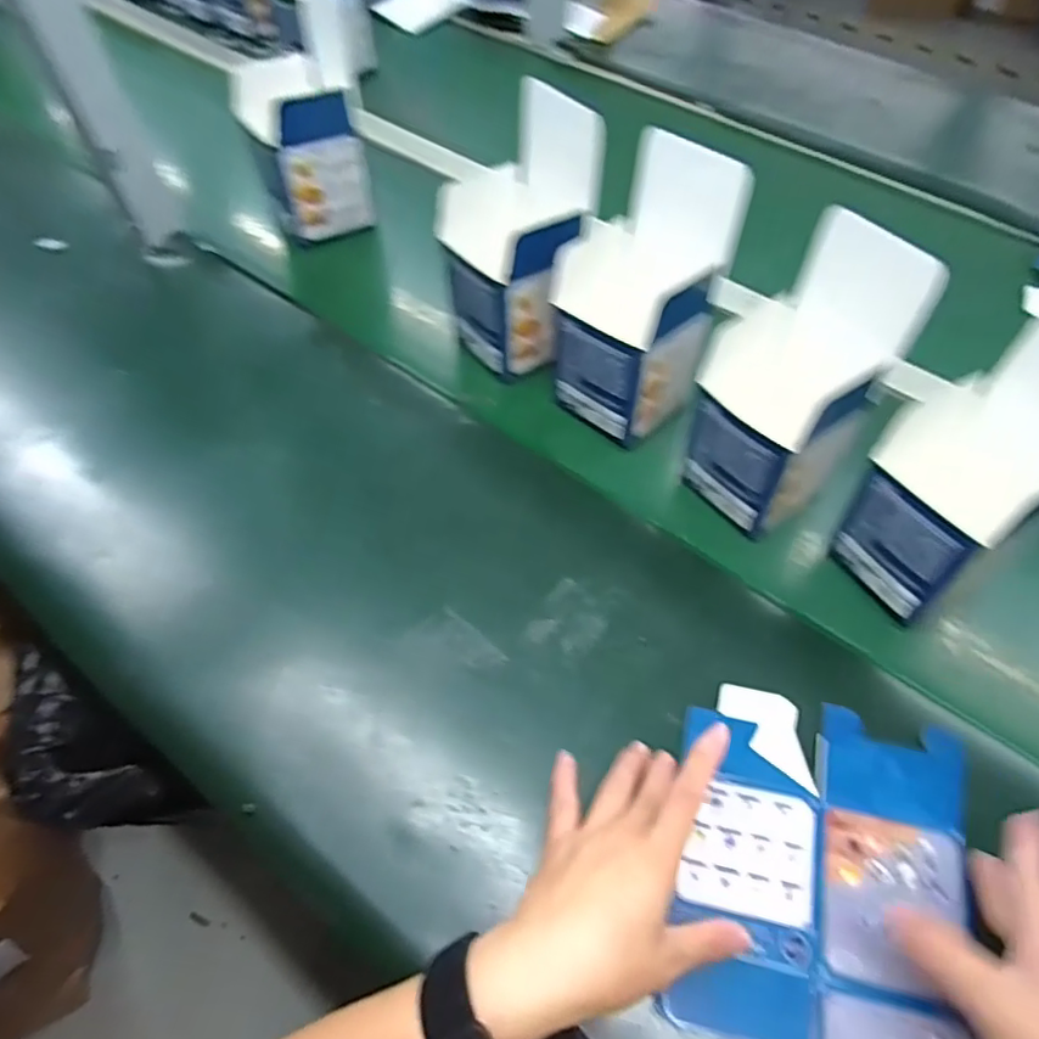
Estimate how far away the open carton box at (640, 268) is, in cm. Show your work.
Endpoints: (685, 137), (588, 424)
Actual size: about 22.1 cm
Size in the image = sqrt((685 - 588)^2 + (424 - 137)^2) = 303 px
Focal length: about 680 px
Distance from the camera = focal length * actual size / size in the image = 680 * 22.1 / 303 = 49.6 cm
